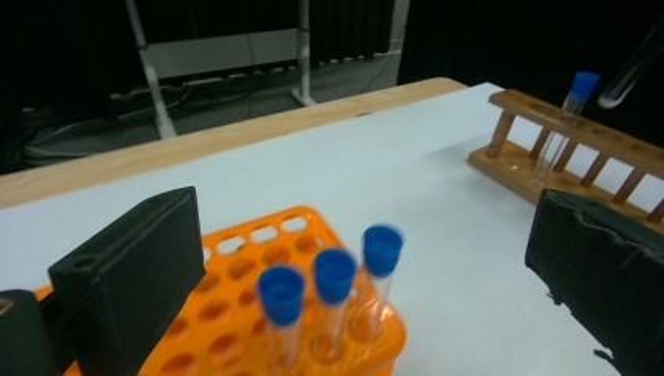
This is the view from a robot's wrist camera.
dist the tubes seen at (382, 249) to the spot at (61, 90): 181.0 cm.
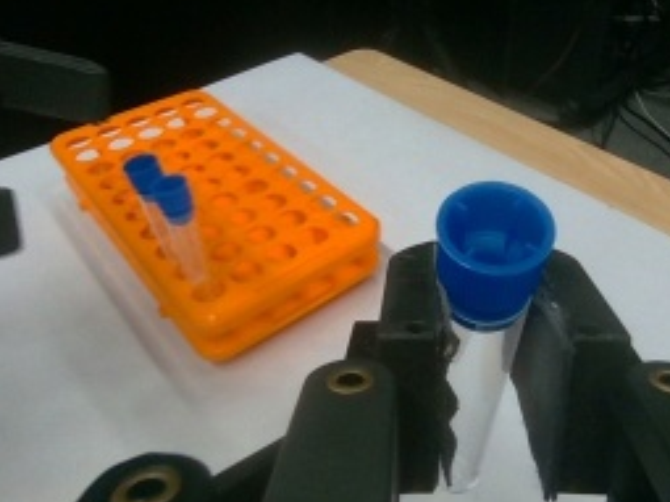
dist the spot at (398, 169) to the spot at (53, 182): 27.5 cm.
